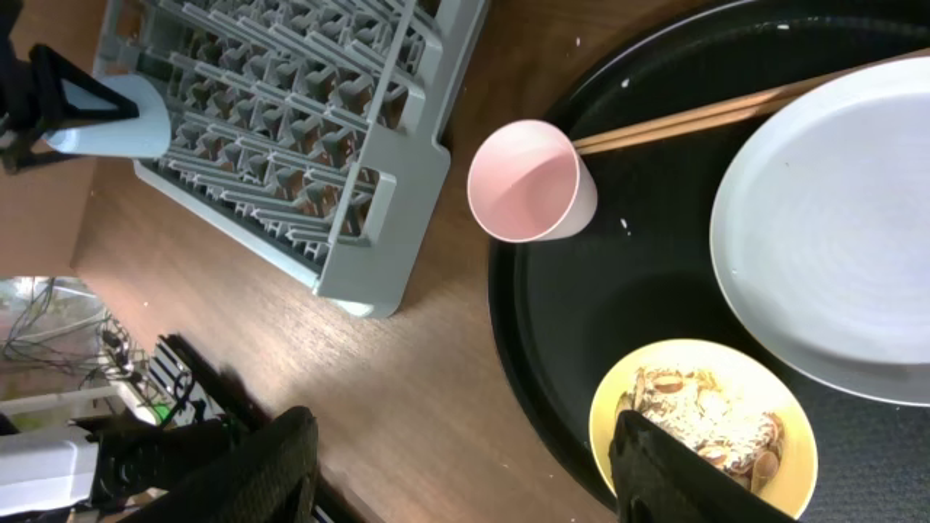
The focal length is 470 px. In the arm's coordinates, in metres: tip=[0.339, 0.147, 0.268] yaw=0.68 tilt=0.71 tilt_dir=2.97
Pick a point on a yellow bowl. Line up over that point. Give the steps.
Yellow bowl: pixel (705, 438)
Spot straight below the gripper: (652, 339)
Error right in the picture ≈ 0.033 m
Error up in the picture ≈ -0.060 m
Picture right, in the arm's axes = (cos(yaw), sin(yaw)) = (cos(0.68), sin(0.68)) = (0.778, 0.629)
Picture up, in the arm's axes = (-sin(yaw), cos(yaw)) = (-0.629, 0.778)
Move = error right * picture right + error up * picture up = 0.033 * (0.778, 0.629) + (-0.060) * (-0.629, 0.778) = (0.063, -0.026) m
Target = tip + move = (0.339, 0.147) + (0.063, -0.026) = (0.402, 0.121) m
Distance to move = sqrt(0.063^2 + (-0.026)^2) = 0.068 m
Lined up already (within 0.02 m)? 0.068 >= 0.02, so no
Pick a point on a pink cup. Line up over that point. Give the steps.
Pink cup: pixel (531, 180)
Spot straight below the gripper: (652, 339)
Error right in the picture ≈ -0.069 m
Error up in the picture ≈ 0.109 m
Picture right, in the arm's axes = (cos(yaw), sin(yaw)) = (cos(0.68), sin(0.68)) = (0.778, 0.629)
Picture up, in the arm's axes = (-sin(yaw), cos(yaw)) = (-0.629, 0.778)
Move = error right * picture right + error up * picture up = -0.069 * (0.778, 0.629) + 0.109 * (-0.629, 0.778) = (-0.122, 0.041) m
Target = tip + move = (0.339, 0.147) + (-0.122, 0.041) = (0.217, 0.188) m
Distance to move = sqrt((-0.122)^2 + 0.041^2) = 0.129 m
Lined up already (within 0.02 m)? 0.129 >= 0.02, so no
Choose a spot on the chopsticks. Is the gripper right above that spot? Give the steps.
Chopsticks: pixel (698, 116)
Spot straight below the gripper: (652, 339)
Error right in the picture ≈ 0.034 m
Error up in the picture ≈ 0.152 m
Picture right, in the arm's axes = (cos(yaw), sin(yaw)) = (cos(0.68), sin(0.68)) = (0.778, 0.629)
Picture up, in the arm's axes = (-sin(yaw), cos(yaw)) = (-0.629, 0.778)
Move = error right * picture right + error up * picture up = 0.034 * (0.778, 0.629) + 0.152 * (-0.629, 0.778) = (-0.069, 0.140) m
Target = tip + move = (0.339, 0.147) + (-0.069, 0.140) = (0.270, 0.287) m
Distance to move = sqrt((-0.069)^2 + 0.140^2) = 0.156 m
Lined up (within 0.02 m)? 0.156 >= 0.02, so no
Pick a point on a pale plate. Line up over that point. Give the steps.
Pale plate: pixel (836, 234)
Spot straight below the gripper: (652, 339)
Error right in the picture ≈ 0.105 m
Error up in the picture ≈ 0.067 m
Picture right, in the arm's axes = (cos(yaw), sin(yaw)) = (cos(0.68), sin(0.68)) = (0.778, 0.629)
Picture up, in the arm's axes = (-sin(yaw), cos(yaw)) = (-0.629, 0.778)
Move = error right * picture right + error up * picture up = 0.105 * (0.778, 0.629) + 0.067 * (-0.629, 0.778) = (0.040, 0.118) m
Target = tip + move = (0.339, 0.147) + (0.040, 0.118) = (0.379, 0.265) m
Distance to move = sqrt(0.040^2 + 0.118^2) = 0.125 m
Lined up already (within 0.02 m)? 0.125 >= 0.02, so no
